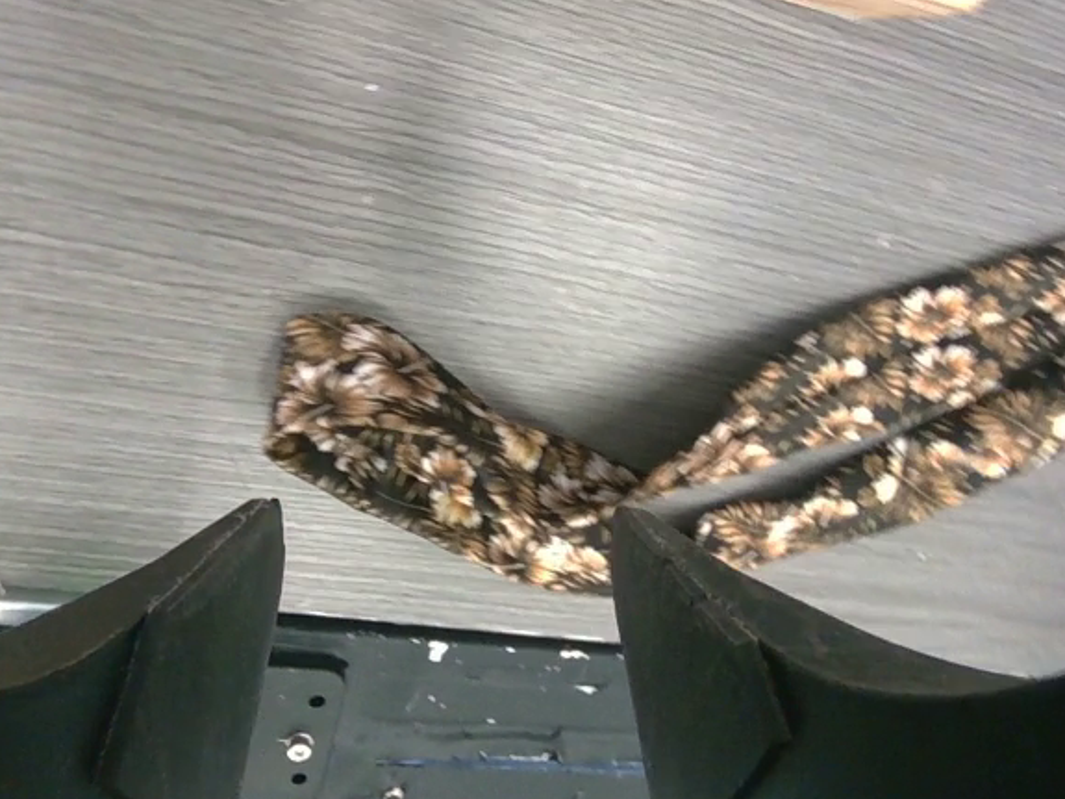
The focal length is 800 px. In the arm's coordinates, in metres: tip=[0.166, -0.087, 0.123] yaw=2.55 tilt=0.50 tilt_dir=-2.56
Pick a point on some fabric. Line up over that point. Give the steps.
Fabric: at (978, 367)
Where the gripper would land: (388, 381)
Error right in the picture ≈ 0.220 m
Error up in the picture ≈ -0.021 m
Picture right, in the arm's axes = (cos(yaw), sin(yaw)) = (cos(2.55), sin(2.55)) = (-0.830, 0.558)
Picture up, in the arm's axes = (-sin(yaw), cos(yaw)) = (-0.558, -0.830)
Move = error right × picture right + error up × picture up = 0.220 × (-0.830, 0.558) + (-0.021) × (-0.558, -0.830) = (-0.171, 0.140) m
Target = tip + move = (0.166, -0.087) + (-0.171, 0.140) = (-0.005, 0.053) m
Length of the move = √((-0.171)² + 0.140²) = 0.221 m
Already lined up (within 0.02 m)? 0.221 ≥ 0.02, so no
